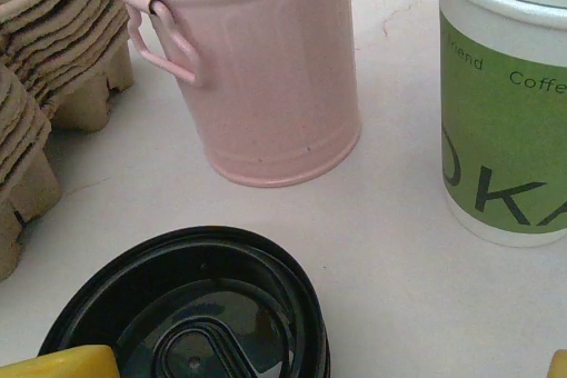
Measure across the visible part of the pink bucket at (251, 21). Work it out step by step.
True span ≈ 8.8 cm
Edge pixels: (162, 67), (354, 63)
Apparent span = sqrt((354 - 162)^2 + (67 - 63)^2) = 192 px
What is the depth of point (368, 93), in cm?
27.0
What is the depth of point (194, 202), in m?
0.23
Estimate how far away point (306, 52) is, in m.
0.18
